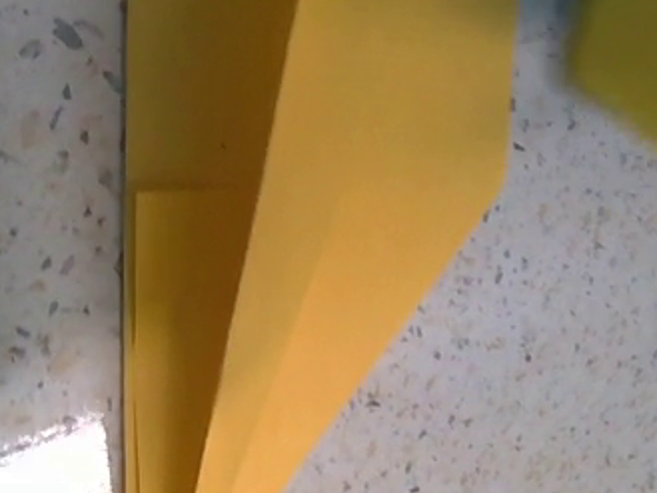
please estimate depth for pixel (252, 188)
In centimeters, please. It's about 14cm away.
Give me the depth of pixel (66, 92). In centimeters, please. Depth: 12cm.
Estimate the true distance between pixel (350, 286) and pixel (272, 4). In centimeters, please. Looks like 6cm.
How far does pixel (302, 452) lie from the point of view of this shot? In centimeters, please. It's about 16cm away.
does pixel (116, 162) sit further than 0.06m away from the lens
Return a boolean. true
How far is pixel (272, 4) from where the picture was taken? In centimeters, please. About 14cm from the camera.
